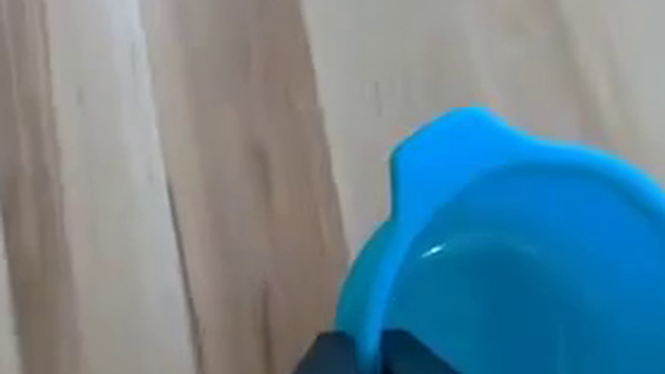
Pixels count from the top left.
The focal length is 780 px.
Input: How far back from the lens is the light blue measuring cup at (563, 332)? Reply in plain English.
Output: The image puts the light blue measuring cup at (563, 332) at a depth of 14.3 cm.
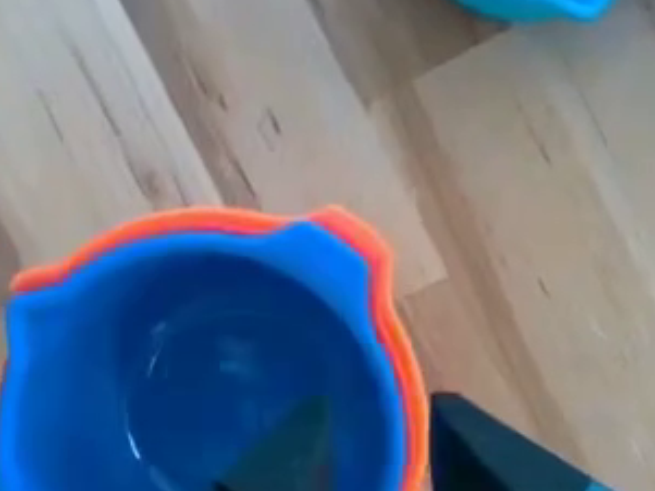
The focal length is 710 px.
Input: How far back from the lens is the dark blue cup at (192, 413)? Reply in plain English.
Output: The image puts the dark blue cup at (192, 413) at a depth of 16.8 cm.
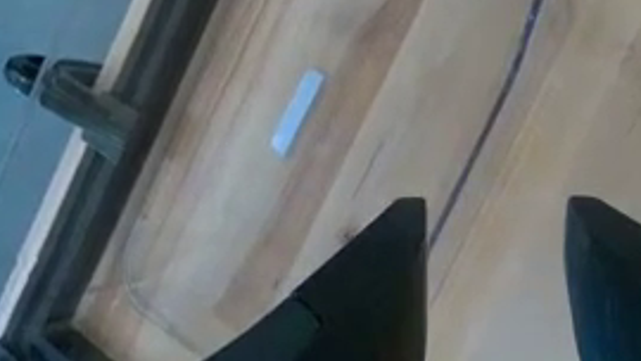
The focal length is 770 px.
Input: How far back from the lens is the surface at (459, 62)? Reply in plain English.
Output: The image puts the surface at (459, 62) at a depth of 32.0 cm.
